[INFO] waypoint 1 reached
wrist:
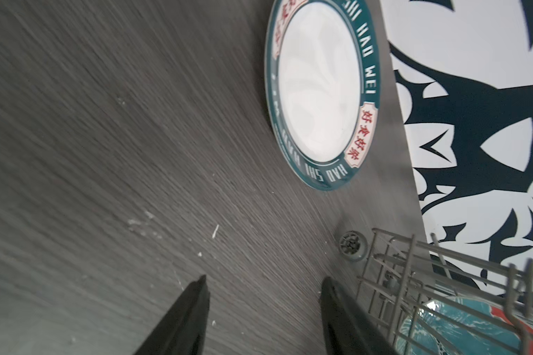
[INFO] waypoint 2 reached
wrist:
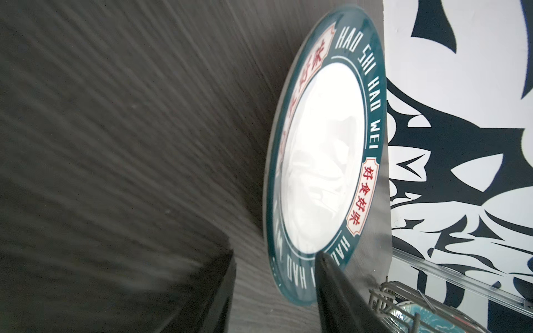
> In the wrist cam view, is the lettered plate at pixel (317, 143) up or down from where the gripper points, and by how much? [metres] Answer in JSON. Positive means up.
{"up_m": 0.036}
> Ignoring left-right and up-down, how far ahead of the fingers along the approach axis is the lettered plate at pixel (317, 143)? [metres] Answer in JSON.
{"result_m": 0.066}
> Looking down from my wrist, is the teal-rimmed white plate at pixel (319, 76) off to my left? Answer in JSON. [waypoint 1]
{"result": false}
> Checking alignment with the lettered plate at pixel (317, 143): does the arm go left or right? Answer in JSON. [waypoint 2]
{"result": "right"}
